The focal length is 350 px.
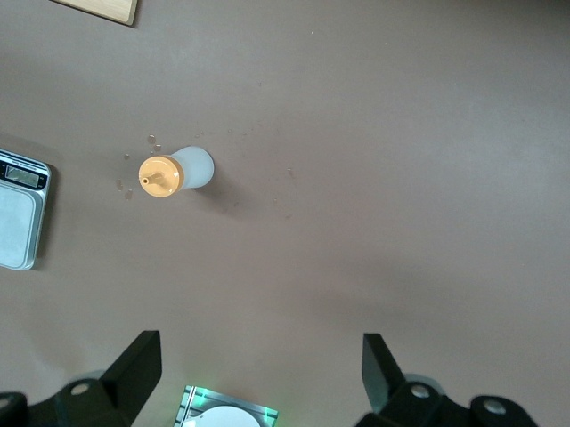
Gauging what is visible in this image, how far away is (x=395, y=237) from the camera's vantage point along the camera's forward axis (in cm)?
61.5

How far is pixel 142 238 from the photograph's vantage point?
627 mm

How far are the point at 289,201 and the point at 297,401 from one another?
41.0 cm

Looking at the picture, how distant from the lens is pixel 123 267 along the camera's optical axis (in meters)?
0.64

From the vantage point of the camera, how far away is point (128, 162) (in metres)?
0.60

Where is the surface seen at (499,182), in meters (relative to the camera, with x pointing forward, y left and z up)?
(0.591, -0.366, 0.056)

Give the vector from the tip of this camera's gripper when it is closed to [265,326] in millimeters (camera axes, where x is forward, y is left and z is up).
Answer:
(494, 30, -154)

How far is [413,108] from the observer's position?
56.9 centimetres

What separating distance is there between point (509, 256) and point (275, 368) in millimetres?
486

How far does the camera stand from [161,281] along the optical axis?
0.64 m

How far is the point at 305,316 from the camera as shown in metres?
0.65

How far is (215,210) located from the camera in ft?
2.01

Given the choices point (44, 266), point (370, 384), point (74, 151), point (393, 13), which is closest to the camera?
point (370, 384)

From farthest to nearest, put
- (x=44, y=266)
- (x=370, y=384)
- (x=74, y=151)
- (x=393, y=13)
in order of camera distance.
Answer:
(x=44, y=266) → (x=74, y=151) → (x=393, y=13) → (x=370, y=384)

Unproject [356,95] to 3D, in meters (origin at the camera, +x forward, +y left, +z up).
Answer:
(0.566, -0.114, 0.197)

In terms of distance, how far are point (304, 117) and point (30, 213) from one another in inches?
19.39

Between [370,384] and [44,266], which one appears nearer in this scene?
[370,384]

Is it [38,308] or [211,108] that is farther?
[38,308]

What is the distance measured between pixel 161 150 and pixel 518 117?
604 mm

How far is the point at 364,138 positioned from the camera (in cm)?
58.0

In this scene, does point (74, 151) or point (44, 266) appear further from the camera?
point (44, 266)

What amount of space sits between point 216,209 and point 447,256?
42.3 centimetres

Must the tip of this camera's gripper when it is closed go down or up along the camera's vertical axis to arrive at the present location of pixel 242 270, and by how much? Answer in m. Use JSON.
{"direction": "down", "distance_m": 0.043}

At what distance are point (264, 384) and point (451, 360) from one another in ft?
1.21

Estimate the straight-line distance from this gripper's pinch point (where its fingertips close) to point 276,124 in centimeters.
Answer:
46.6

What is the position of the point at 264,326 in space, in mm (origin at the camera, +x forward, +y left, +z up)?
(657, 44, -212)

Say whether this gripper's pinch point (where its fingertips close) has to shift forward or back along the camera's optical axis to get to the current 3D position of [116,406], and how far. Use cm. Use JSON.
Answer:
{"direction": "back", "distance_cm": 5.2}
